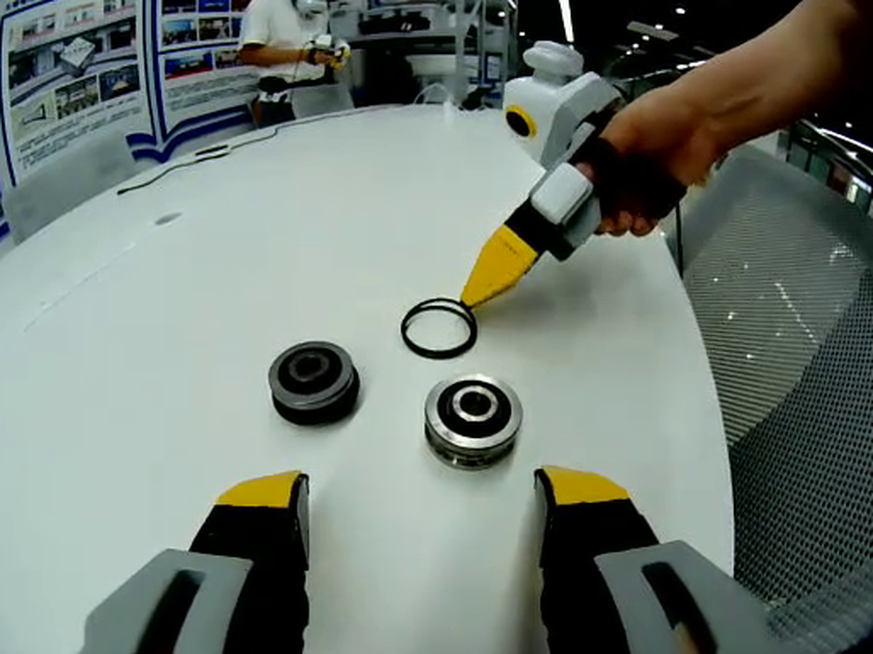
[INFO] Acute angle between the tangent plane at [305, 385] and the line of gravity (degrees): 77
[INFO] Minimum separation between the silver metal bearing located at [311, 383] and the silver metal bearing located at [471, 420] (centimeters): 3.3
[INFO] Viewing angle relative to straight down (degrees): 50
